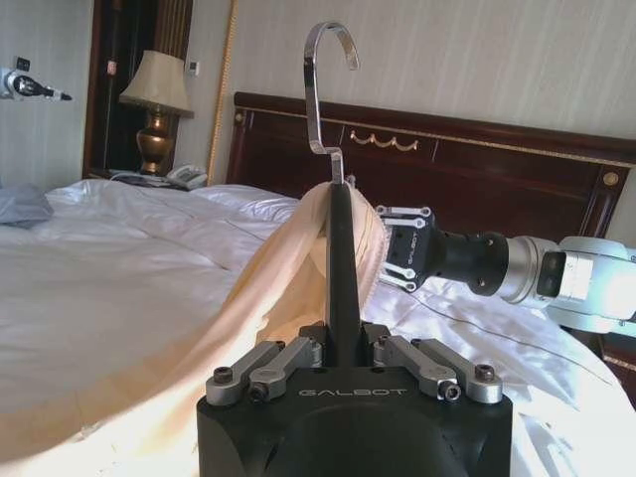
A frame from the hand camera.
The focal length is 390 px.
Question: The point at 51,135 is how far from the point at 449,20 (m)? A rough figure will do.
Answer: 3.1 m

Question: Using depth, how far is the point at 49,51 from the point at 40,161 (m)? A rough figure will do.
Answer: 0.8 m

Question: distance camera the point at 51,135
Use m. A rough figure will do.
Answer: 3.1 m

